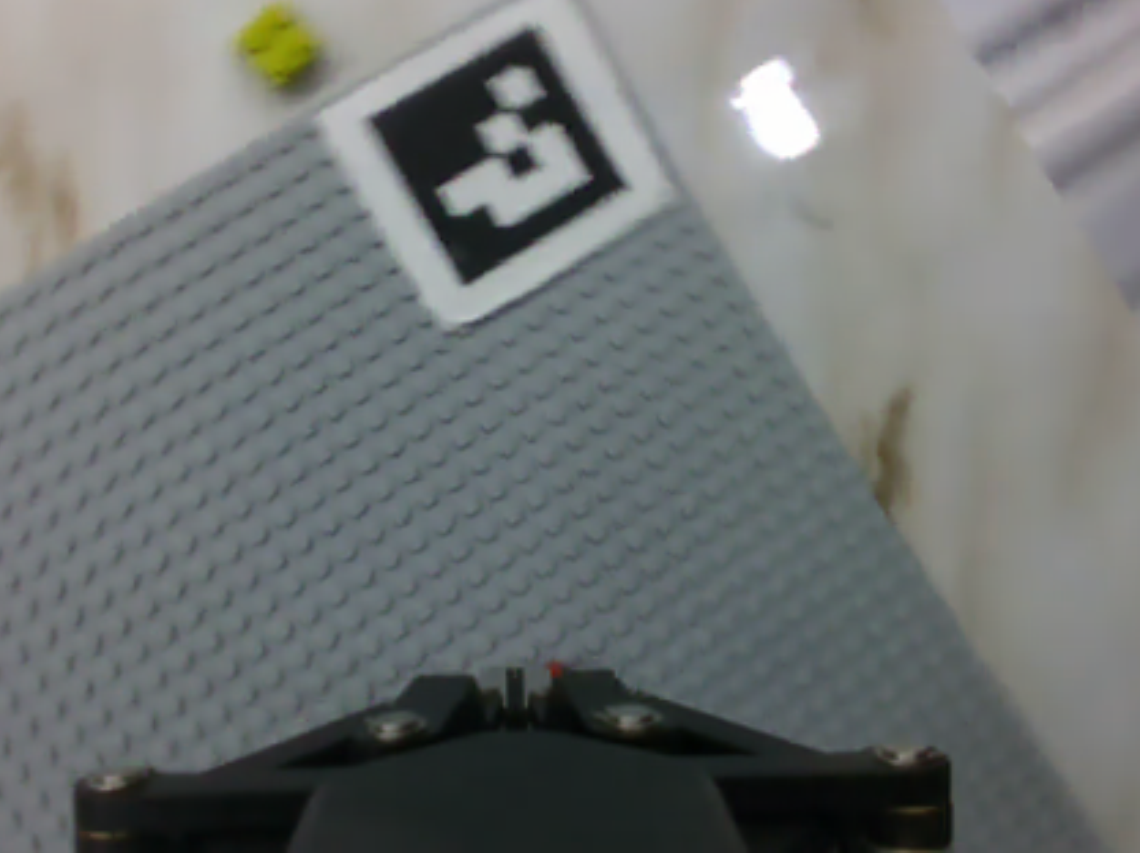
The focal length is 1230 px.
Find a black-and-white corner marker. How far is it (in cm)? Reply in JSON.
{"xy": [493, 154], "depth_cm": 31.5}
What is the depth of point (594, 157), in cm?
31.7
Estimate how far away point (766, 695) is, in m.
0.32
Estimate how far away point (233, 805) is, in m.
0.12
